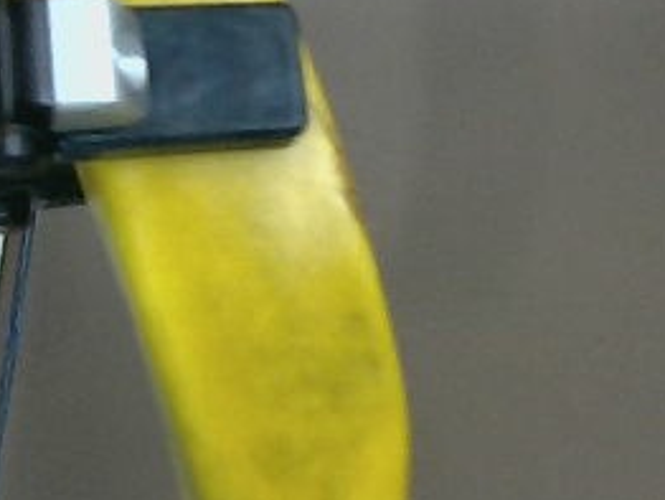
the banana near (257, 341) z-depth ... 16.0 cm
which nearer the spot at (16, 458) or the spot at (572, 402) ... the spot at (572, 402)
depth reading for the spot at (597, 171) ... 36.9 cm
the spot at (628, 374) distance to camera ... 36.0 cm
camera range to the spot at (186, 153) ... 15.7 cm
camera depth of the spot at (366, 272) ... 16.3 cm
the spot at (600, 414) depth (from camera) ... 36.5 cm
